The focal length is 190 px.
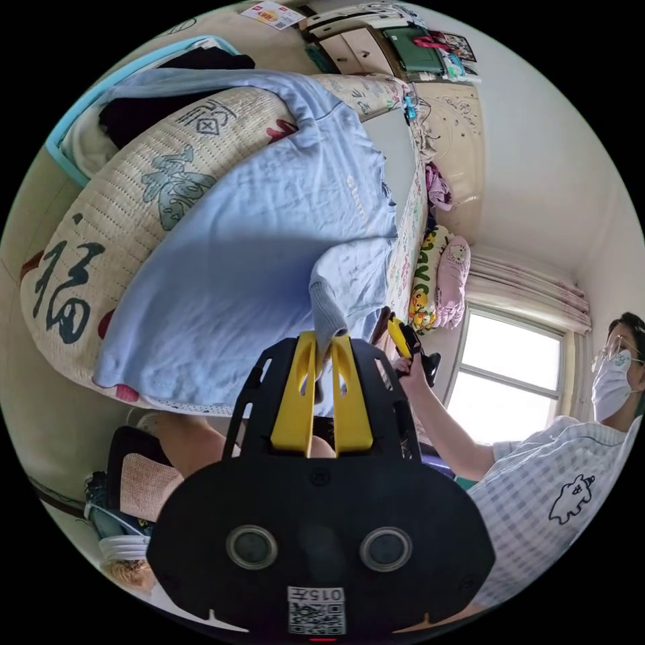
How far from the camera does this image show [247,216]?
19.9 centimetres

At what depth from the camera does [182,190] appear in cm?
13.3

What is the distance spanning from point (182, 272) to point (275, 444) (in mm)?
186

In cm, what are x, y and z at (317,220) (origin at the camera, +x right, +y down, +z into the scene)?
(-1.3, -20.0, 31.2)

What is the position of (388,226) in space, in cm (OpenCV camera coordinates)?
(25.2, -40.7, 65.4)

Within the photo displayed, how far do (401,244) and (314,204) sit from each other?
801 mm

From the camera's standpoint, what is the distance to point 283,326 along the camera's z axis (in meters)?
0.303

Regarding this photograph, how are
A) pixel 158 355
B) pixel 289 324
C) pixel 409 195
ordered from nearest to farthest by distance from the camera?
pixel 158 355
pixel 289 324
pixel 409 195

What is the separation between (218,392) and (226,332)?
0.083 metres

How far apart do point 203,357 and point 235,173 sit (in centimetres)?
22.5

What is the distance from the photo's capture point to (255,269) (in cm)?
23.3

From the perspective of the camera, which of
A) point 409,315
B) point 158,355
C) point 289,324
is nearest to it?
point 158,355

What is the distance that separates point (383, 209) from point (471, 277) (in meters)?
2.184

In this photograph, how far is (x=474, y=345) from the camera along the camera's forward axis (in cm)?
196.0

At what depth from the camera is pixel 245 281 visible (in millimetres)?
224

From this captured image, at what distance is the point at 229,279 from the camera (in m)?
0.204

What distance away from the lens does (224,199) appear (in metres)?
0.166

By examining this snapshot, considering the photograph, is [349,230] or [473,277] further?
[473,277]

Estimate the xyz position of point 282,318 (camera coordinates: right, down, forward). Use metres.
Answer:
(-0.067, -0.018, 0.297)

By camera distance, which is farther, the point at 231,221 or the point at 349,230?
the point at 349,230

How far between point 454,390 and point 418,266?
1573 millimetres

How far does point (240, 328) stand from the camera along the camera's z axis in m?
0.234

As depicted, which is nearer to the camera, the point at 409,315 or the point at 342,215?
the point at 342,215
